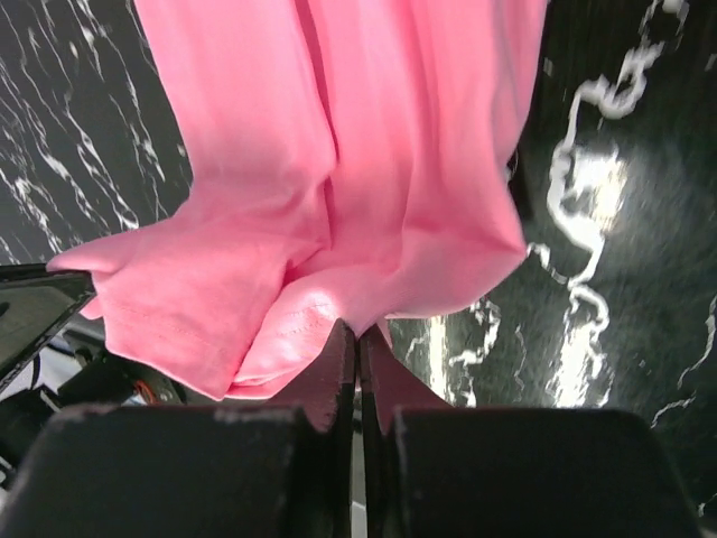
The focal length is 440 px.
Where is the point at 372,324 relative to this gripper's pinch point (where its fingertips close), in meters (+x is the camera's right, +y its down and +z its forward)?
(0.005, -0.004, -0.012)

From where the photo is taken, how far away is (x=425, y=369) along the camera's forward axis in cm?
28.6

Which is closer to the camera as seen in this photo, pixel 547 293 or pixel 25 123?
pixel 547 293

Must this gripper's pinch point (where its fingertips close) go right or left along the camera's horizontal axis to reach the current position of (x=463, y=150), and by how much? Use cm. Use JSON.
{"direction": "right", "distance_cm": 4.1}

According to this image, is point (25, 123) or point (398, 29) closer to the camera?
point (398, 29)

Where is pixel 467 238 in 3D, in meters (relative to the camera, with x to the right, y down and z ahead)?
(0.044, -0.015, 0.185)

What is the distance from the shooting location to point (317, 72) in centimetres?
18.9

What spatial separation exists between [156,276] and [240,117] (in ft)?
0.29

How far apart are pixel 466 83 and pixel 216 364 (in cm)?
15.3

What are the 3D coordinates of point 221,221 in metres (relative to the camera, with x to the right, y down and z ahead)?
(-0.078, -0.029, 0.240)

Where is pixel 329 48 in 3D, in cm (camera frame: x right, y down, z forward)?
(-1.4, -9.4, 18.1)

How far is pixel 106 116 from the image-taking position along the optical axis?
293 mm

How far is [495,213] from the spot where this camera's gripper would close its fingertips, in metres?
0.07

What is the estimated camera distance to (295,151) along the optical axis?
21.3 centimetres

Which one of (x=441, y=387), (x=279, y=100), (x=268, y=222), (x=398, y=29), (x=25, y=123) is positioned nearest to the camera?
(x=398, y=29)

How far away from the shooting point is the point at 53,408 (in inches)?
17.83

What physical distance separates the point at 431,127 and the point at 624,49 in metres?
0.07

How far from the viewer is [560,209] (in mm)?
188

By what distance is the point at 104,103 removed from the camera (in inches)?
11.28

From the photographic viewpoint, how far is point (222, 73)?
217mm

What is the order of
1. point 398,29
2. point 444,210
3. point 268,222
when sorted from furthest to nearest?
point 268,222 → point 444,210 → point 398,29

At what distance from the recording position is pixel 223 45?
20.9 cm

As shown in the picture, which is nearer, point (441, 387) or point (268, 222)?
point (268, 222)

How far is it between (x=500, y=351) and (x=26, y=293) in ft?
0.79

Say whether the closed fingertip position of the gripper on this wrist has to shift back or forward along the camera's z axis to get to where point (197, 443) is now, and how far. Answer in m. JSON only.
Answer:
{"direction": "back", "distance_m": 0.116}

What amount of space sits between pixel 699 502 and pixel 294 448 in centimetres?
30.4

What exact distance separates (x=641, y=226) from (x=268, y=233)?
0.17 meters
